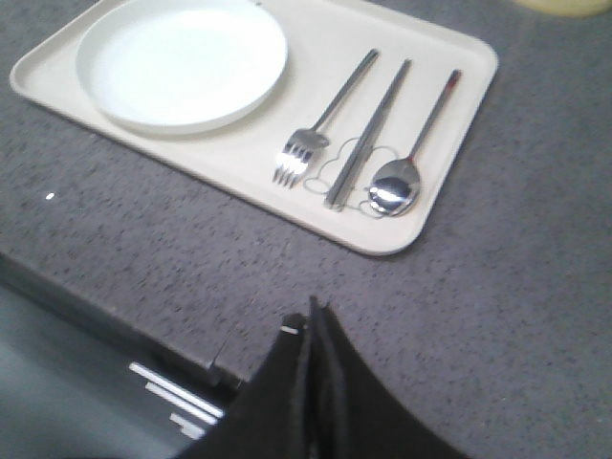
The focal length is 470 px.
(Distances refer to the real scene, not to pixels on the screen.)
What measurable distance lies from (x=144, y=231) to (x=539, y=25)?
0.448 metres

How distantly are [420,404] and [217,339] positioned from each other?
128 millimetres

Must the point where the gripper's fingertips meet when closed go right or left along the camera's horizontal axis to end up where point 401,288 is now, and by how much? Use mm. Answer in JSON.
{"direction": "right", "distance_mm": 64}

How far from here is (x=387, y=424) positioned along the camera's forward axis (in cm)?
6.9

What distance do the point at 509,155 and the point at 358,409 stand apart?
0.368 m

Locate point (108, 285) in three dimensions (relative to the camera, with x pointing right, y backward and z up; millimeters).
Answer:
(-129, -315, -45)

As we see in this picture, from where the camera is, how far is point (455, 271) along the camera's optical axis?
0.330 meters

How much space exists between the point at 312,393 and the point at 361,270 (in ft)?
0.784

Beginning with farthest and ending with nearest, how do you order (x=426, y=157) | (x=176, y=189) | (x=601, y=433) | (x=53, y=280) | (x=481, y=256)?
1. (x=426, y=157)
2. (x=176, y=189)
3. (x=481, y=256)
4. (x=53, y=280)
5. (x=601, y=433)

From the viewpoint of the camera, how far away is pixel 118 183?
0.362 meters

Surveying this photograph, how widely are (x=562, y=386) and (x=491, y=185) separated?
15.5 centimetres

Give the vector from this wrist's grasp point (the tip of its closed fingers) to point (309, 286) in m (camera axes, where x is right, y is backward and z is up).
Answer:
(0.001, -0.203, -0.014)

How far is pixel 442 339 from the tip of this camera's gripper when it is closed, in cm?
20.9

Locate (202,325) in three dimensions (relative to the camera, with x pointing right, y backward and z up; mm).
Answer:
(-64, -302, -68)

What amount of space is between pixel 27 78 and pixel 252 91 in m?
0.199

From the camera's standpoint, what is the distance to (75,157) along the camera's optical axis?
374 millimetres

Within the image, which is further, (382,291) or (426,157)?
(426,157)

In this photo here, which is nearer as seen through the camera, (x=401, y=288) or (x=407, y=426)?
(x=407, y=426)

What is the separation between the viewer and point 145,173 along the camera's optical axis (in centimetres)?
36.8

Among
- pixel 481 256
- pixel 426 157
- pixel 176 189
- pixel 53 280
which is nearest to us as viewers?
pixel 53 280

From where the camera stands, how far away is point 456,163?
1.268 ft

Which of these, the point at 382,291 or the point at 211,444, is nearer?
the point at 211,444

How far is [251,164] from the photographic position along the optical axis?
375 millimetres

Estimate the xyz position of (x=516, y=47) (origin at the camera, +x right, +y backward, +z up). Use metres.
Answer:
(0.214, -0.475, 0.171)

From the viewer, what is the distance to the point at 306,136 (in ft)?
1.274

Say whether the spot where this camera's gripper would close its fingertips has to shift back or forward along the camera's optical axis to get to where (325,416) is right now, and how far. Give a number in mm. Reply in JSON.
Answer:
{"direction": "back", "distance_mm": 40}

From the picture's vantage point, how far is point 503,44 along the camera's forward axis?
47.6 cm
